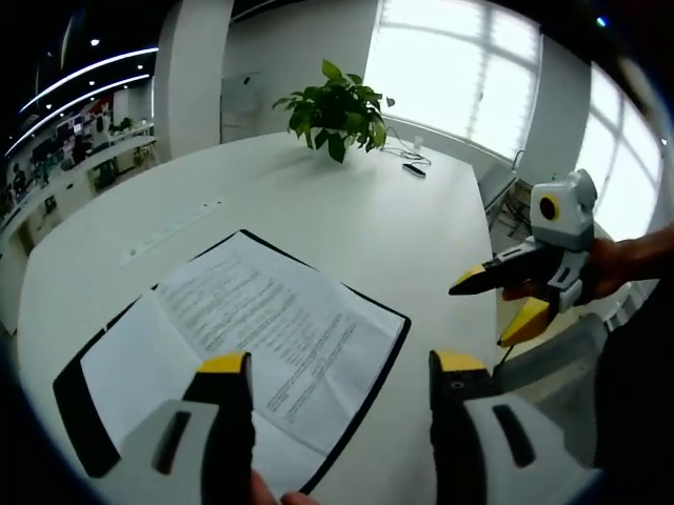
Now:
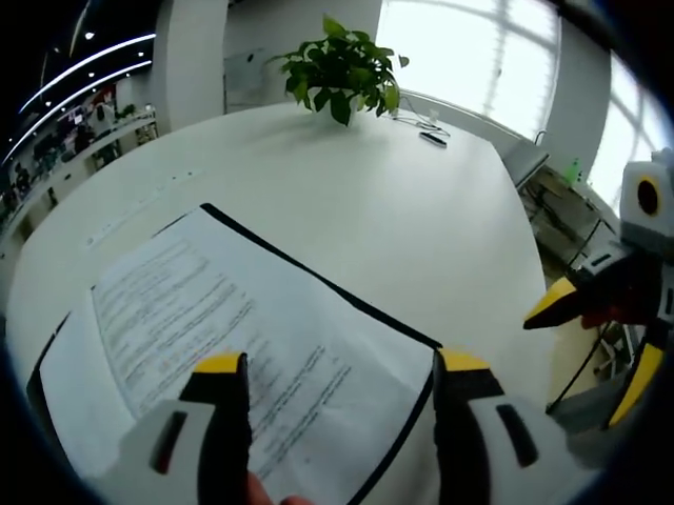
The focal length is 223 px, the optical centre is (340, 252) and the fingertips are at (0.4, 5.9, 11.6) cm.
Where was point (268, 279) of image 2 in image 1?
[302, 280]
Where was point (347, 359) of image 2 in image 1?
[354, 319]
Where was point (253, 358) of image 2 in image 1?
[300, 323]
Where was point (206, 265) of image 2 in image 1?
[258, 273]
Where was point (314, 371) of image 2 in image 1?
[337, 326]
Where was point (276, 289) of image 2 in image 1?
[309, 286]
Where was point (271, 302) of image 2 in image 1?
[308, 293]
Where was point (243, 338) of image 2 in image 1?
[292, 313]
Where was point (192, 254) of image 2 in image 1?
[244, 265]
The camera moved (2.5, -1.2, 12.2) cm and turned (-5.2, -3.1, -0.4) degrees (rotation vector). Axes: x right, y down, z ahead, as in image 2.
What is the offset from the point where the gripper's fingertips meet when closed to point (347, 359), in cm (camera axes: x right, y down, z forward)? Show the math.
In image 1: (354, 319)
Lens distortion: too large to triangulate
Estimated depth ~ 12.9 cm
Right of the camera ~ 0.4 cm
Down from the camera ~ 6.7 cm
From the fingertips = (right, down, depth) - fingertips = (0.4, 6.7, 12.9) - (0.4, 5.9, 11.6) = (0.0, 0.8, 1.3) cm
Between the fingers? maybe
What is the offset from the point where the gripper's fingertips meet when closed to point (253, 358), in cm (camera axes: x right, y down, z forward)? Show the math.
In image 1: (300, 323)
Lens distortion: too large to triangulate
Estimated depth ~ 12.5 cm
Right of the camera ~ -5.6 cm
Down from the camera ~ 6.9 cm
From the fingertips = (right, down, depth) - fingertips = (-5.6, 6.9, 12.5) - (0.4, 5.9, 11.6) = (-6.0, 1.0, 0.9) cm
Between the fingers? no
